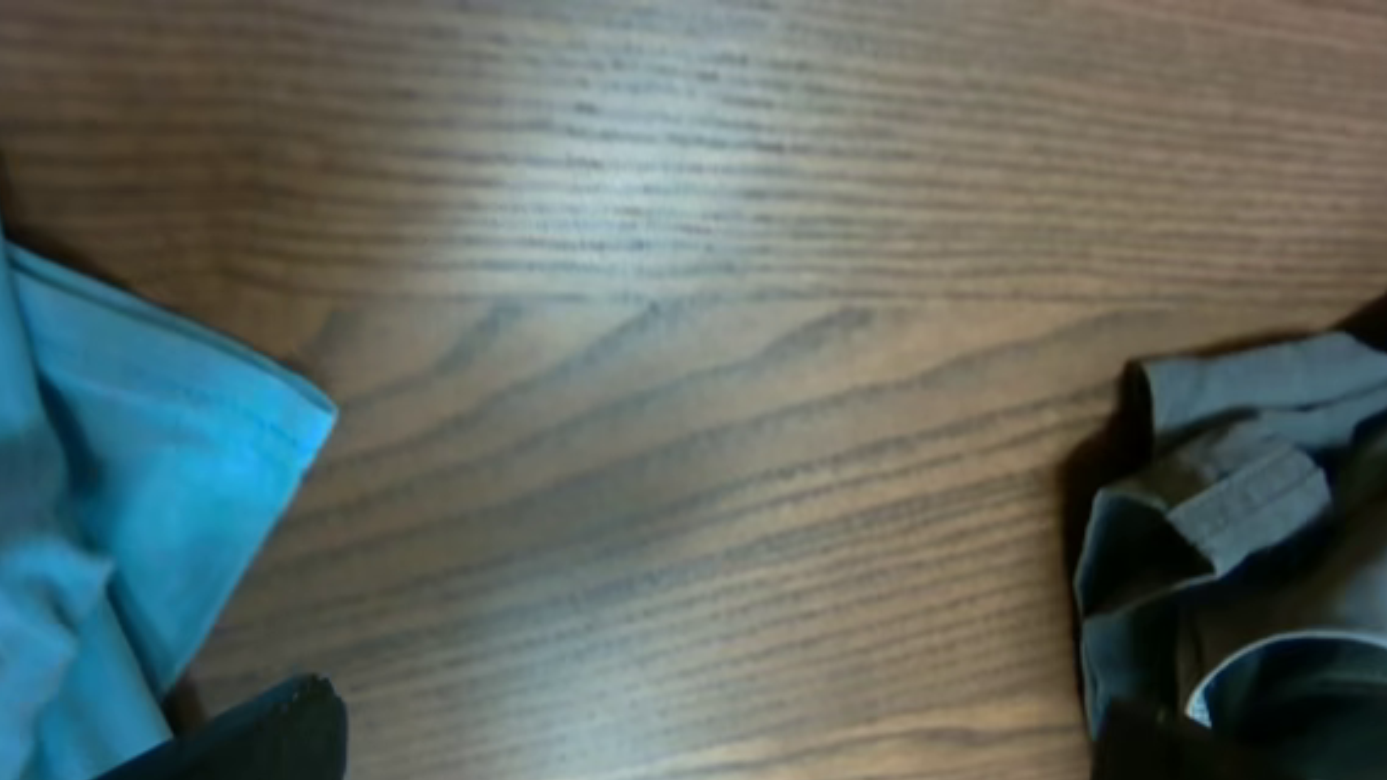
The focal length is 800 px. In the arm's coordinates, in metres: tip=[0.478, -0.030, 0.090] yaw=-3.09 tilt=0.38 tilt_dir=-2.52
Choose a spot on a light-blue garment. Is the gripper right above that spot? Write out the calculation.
Light-blue garment: at (132, 437)
Spot straight below the gripper: (589, 484)
Gap right in the image ≈ -0.086 m
Gap up in the image ≈ 0.019 m
Image right, in the arm's axes = (cos(yaw), sin(yaw)) = (cos(-3.09), sin(-3.09)) = (-0.999, -0.052)
Image up, in the arm's axes = (-sin(yaw), cos(yaw)) = (0.052, -0.999)
Move = gap right × image right + gap up × image up = -0.086 × (-0.999, -0.052) + 0.019 × (0.052, -0.999) = (0.087, -0.015) m
New position = tip + move = (0.478, -0.030) + (0.087, -0.015) = (0.565, -0.045) m
Length of the move = √(0.087² + (-0.015)²) = 0.088 m
Lined up (within 0.02 m)? 0.088 ≥ 0.02, so no
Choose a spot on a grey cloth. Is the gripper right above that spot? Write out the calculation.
Grey cloth: at (1288, 571)
Spot straight below the gripper: (589, 484)
Gap right in the image ≈ 0.179 m
Gap up in the image ≈ -0.028 m
Image right, in the arm's axes = (cos(yaw), sin(yaw)) = (cos(-3.09), sin(-3.09)) = (-0.999, -0.052)
Image up, in the arm's axes = (-sin(yaw), cos(yaw)) = (0.052, -0.999)
Move = gap right × image right + gap up × image up = 0.179 × (-0.999, -0.052) + (-0.028) × (0.052, -0.999) = (-0.180, 0.019) m
New position = tip + move = (0.478, -0.030) + (-0.180, 0.019) = (0.298, -0.011) m
Length of the move = √((-0.180)² + 0.019²) = 0.181 m
Lined up (within 0.02 m)? 0.181 ≥ 0.02, so no
